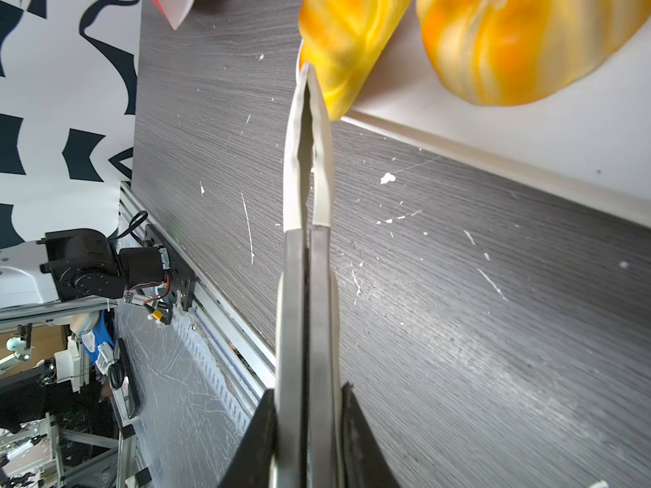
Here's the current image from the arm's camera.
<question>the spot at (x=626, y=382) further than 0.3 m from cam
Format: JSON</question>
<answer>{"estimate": false}</answer>
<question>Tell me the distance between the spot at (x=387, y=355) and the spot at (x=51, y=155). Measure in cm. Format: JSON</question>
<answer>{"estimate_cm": 71.3}</answer>
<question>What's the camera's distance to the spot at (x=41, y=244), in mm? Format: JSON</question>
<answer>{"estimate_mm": 322}</answer>
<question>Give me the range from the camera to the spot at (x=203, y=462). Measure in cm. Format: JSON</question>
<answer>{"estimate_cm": 39.2}</answer>
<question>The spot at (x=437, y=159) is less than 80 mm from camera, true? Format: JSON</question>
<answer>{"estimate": false}</answer>
